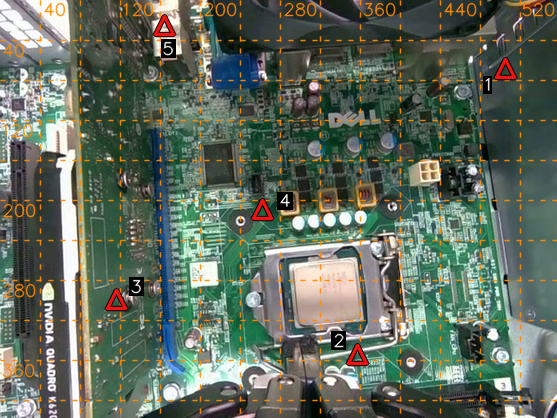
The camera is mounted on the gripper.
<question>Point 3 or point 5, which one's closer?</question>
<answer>The closer one is point 3.</answer>
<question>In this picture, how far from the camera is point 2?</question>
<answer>163 millimetres, roughly.</answer>
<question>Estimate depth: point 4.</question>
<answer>About 169 millimetres from the camera.</answer>
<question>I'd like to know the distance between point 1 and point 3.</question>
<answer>Best guess: 196 millimetres.</answer>
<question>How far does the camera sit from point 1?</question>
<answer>Close to 163 millimetres.</answer>
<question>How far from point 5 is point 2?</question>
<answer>Somewhere around 174 millimetres.</answer>
